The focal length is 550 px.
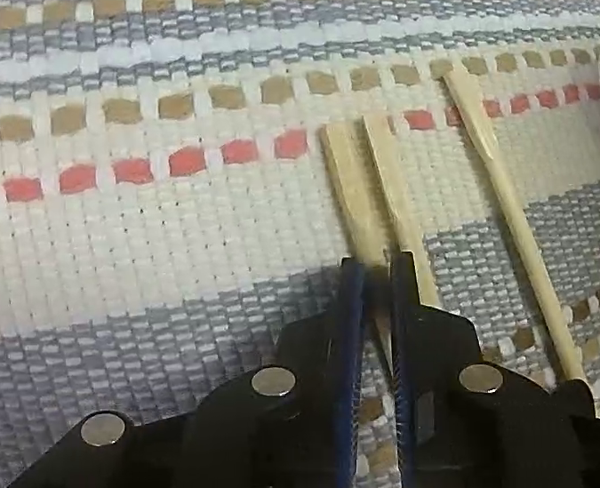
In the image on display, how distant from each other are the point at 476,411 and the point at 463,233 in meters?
0.08

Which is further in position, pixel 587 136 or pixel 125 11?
pixel 587 136

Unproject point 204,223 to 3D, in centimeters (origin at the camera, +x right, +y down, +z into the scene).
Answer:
(-2.2, -0.4, 12.5)

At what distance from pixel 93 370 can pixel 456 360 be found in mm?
77

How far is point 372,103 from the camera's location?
143mm

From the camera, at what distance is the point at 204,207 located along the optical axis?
4.95 inches

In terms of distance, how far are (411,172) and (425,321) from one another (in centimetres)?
5.6

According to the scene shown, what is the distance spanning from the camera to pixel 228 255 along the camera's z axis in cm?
12.6

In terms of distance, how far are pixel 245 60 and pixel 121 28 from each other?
3.3 centimetres

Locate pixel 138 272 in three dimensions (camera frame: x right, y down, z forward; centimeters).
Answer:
(-3.6, 0.7, 12.0)

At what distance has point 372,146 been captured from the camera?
14.0 centimetres

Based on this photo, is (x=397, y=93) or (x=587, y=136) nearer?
(x=397, y=93)

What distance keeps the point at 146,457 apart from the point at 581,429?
2.45 inches

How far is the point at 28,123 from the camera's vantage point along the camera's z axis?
114 millimetres

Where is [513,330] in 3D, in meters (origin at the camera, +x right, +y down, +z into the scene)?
(0.060, 0.027, 0.148)

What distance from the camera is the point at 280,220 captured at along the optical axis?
0.13 meters

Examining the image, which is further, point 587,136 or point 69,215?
point 587,136

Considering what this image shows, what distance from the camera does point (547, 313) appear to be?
14.8 centimetres

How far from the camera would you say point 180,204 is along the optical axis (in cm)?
12.4

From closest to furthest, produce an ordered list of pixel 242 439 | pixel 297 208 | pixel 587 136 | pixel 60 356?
pixel 242 439 → pixel 60 356 → pixel 297 208 → pixel 587 136

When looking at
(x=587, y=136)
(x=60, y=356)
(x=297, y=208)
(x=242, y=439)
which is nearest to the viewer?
(x=242, y=439)

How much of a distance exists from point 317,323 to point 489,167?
76 millimetres

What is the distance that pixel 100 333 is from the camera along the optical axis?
0.12m
